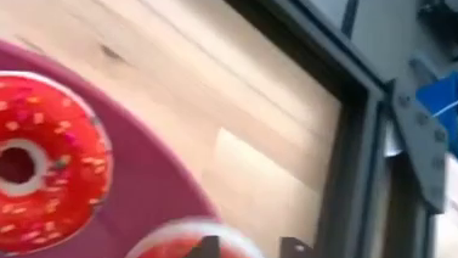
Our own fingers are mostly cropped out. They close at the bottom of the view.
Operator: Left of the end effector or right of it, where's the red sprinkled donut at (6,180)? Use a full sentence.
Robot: Horizontally, the red sprinkled donut at (6,180) is offset from the gripper to the left.
